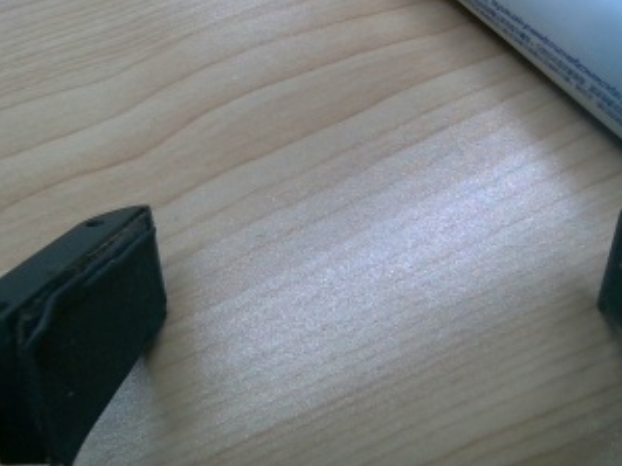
Question: What's the camera depth reading for the spot at (548, 86) (centimeters)? Use a full sentence.
Answer: In camera coordinates, the spot at (548, 86) has a depth of 11.6 cm.

Question: What depth does the camera see the spot at (527, 290) at (centimeters)? Use a full sentence.
Answer: In camera coordinates, the spot at (527, 290) has a depth of 9.7 cm.

Question: What's the z-distance of the spot at (598, 23) from the camera (centimeters)? Use a full sentence.
Answer: The z-distance from the camera to the spot at (598, 23) is 9.2 cm.

